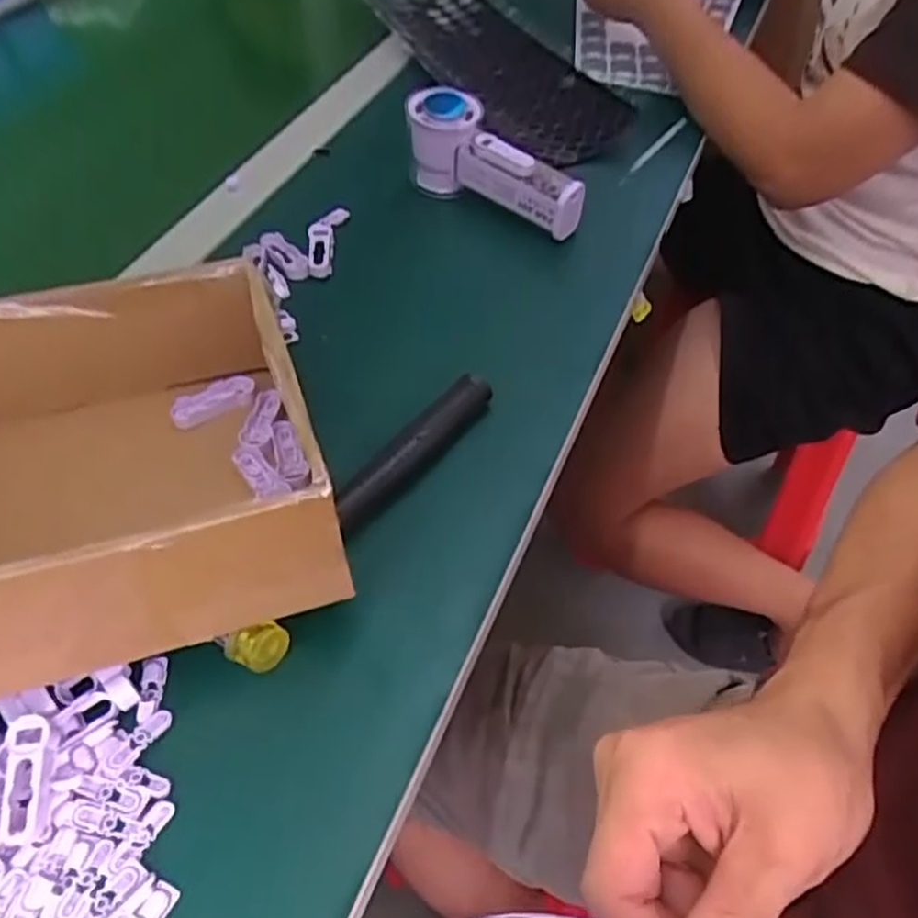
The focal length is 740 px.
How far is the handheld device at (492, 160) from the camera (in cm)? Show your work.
Endpoints: (407, 123), (585, 191)
True span ≈ 15.0 cm
Span in pixels = √((585 - 407)² + (191 - 123)²) = 191 px
Depth = focal length · true span / span in pixels = 740 · 15.0 / 191 = 58.1 cm
